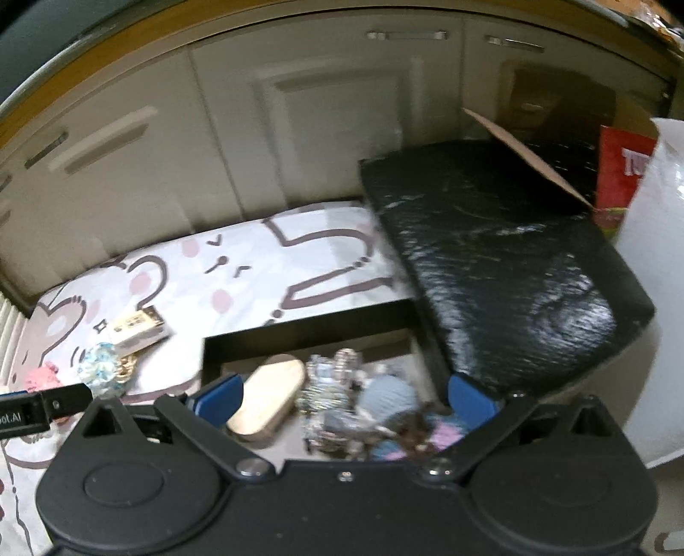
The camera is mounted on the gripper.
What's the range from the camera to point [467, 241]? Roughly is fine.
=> 11 inches
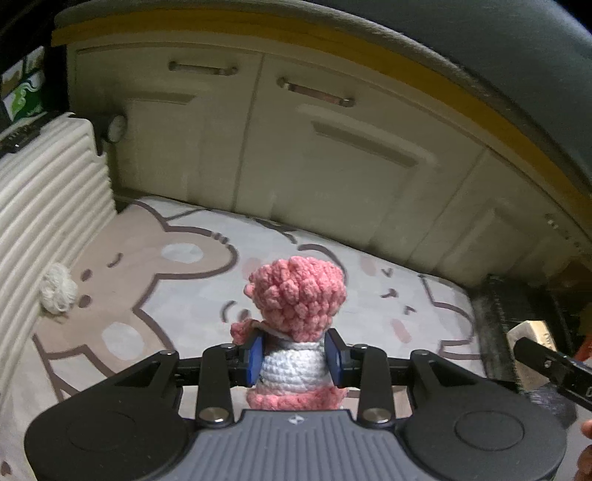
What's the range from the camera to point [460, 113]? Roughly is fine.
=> 11 inches
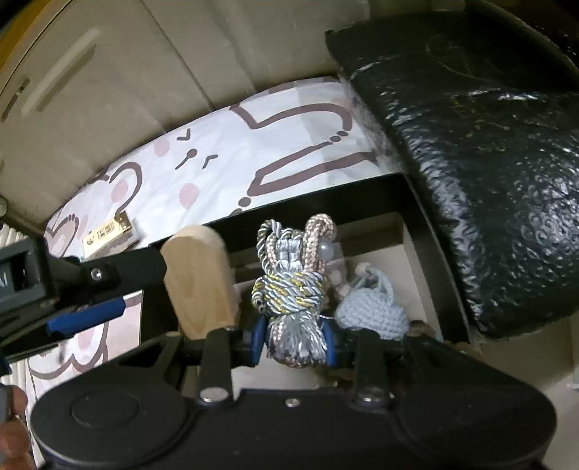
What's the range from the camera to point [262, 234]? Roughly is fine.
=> 6 inches
